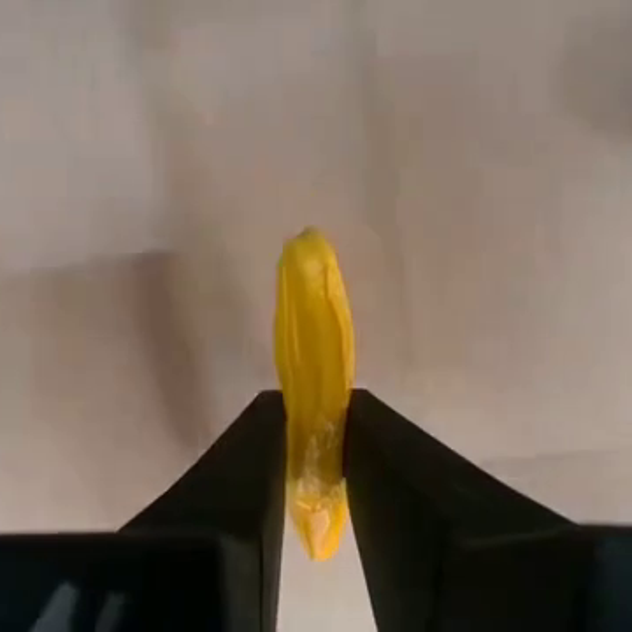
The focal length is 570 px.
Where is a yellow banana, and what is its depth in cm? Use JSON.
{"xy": [315, 348], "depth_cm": 10.0}
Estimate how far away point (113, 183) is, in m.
0.11
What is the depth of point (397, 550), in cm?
7.2
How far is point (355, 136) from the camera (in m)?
0.10
